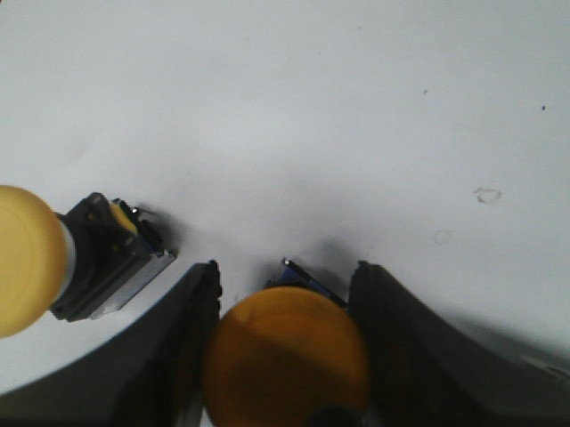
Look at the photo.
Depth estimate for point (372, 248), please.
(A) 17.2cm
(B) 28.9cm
A
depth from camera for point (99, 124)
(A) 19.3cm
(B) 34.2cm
A
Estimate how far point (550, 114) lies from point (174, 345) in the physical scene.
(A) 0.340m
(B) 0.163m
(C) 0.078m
B
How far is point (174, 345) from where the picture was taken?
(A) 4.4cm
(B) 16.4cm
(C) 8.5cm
C
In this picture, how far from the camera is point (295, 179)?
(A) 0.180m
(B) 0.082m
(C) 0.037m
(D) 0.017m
A
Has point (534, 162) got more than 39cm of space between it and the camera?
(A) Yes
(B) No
B
